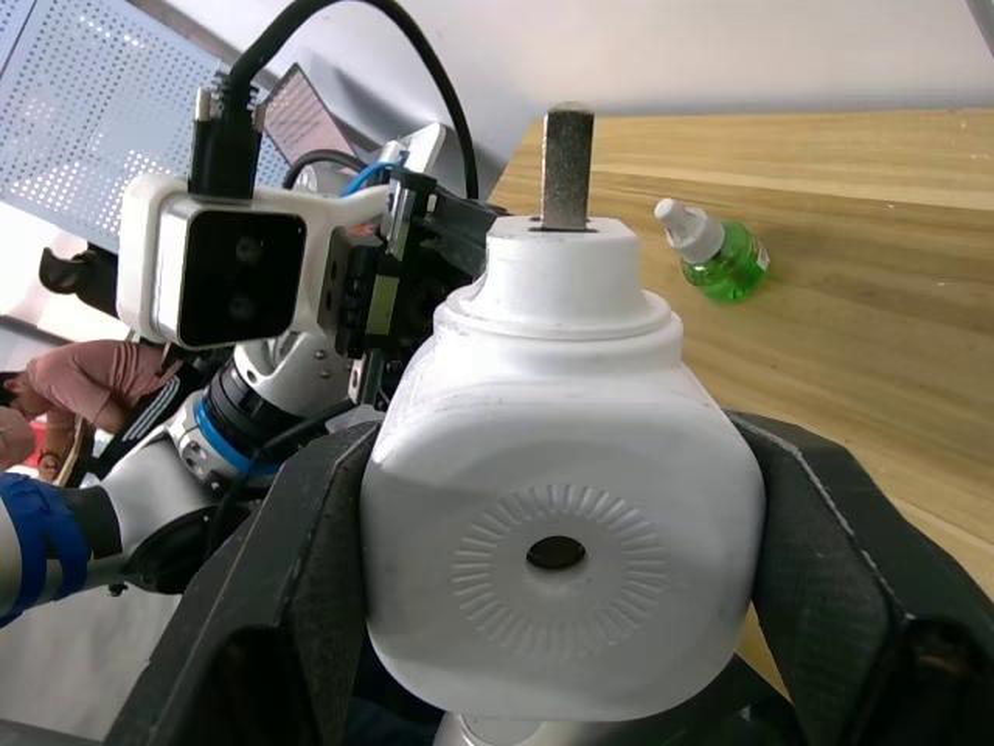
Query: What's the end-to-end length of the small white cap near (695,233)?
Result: 4.5 centimeters.
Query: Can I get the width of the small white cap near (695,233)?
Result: 2.4 centimeters.
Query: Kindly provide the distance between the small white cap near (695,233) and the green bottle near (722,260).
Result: 2.6 centimeters.
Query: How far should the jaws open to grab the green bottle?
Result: 3.9 centimeters.
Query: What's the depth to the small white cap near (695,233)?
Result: 34.4 centimeters.
